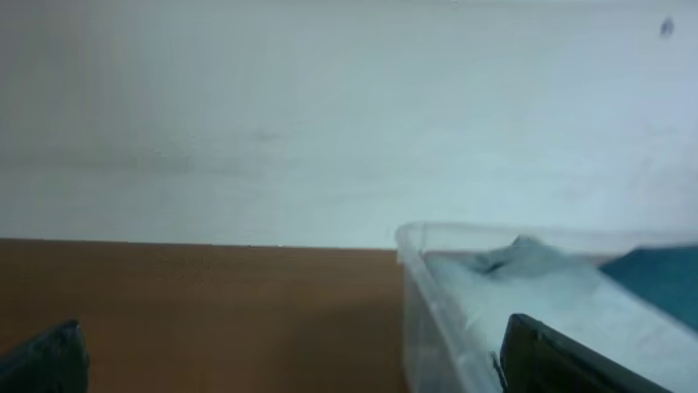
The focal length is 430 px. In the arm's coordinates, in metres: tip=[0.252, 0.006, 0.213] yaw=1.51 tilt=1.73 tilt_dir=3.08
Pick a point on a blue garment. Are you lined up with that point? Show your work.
Blue garment: at (670, 274)
Spot straight below the gripper: below the picture
Offset right in the picture ≈ 0.306 m
Offset up in the picture ≈ 0.225 m
Picture right, in the arm's axes = (cos(yaw), sin(yaw)) = (cos(1.51), sin(1.51)) = (0.061, 0.998)
Picture up, in the arm's axes = (-sin(yaw), cos(yaw)) = (-0.998, 0.061)
Move = offset right × picture right + offset up × picture up = 0.306 × (0.061, 0.998) + 0.225 × (-0.998, 0.061) = (-0.206, 0.319) m
Goal = tip + move = (0.252, 0.006) + (-0.206, 0.319) = (0.046, 0.325) m
Length of the move = √((-0.206)² + 0.319²) = 0.380 m
Lined up (within 0.02 m)? 0.380 ≥ 0.02, so no
